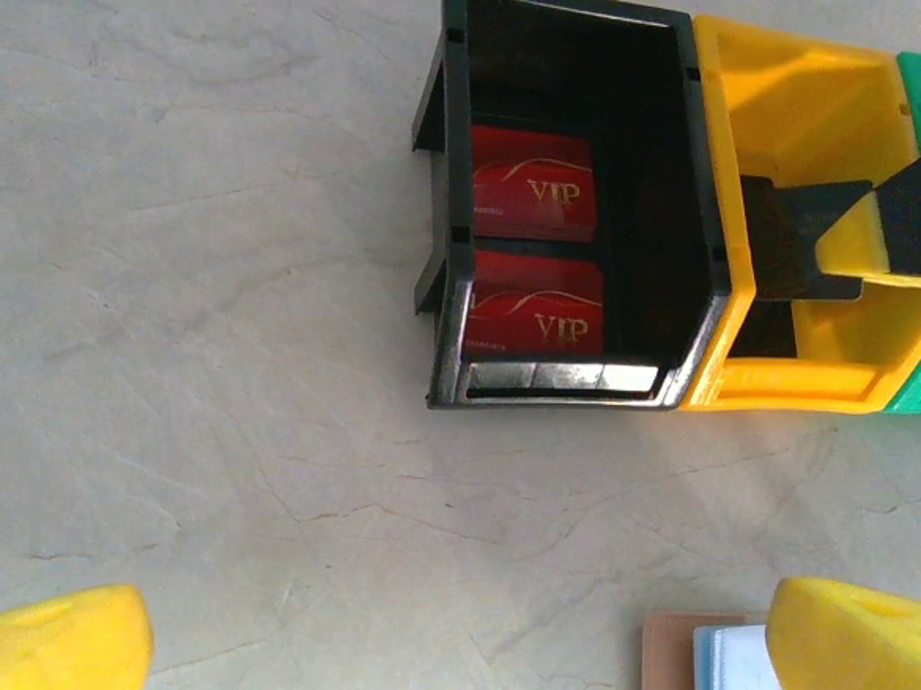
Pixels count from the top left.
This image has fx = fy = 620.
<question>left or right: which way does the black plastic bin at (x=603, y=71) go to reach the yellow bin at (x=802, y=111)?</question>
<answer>Right.</answer>
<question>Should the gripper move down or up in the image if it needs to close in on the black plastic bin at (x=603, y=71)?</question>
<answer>Up.</answer>
